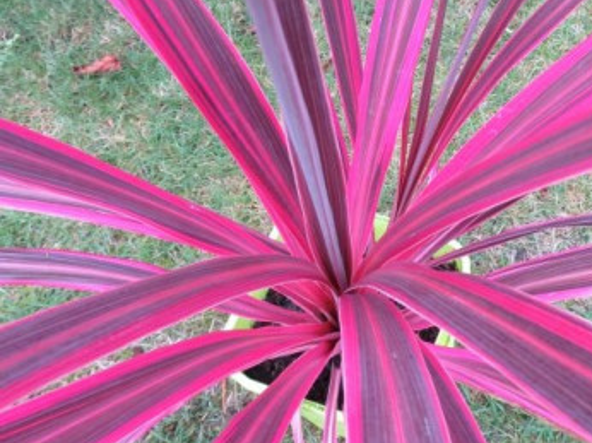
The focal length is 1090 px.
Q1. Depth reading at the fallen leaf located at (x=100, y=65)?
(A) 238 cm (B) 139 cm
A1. B

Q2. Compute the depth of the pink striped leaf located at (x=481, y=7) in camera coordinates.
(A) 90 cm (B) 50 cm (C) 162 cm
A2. A

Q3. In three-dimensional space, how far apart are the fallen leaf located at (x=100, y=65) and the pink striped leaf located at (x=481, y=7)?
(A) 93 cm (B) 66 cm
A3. B

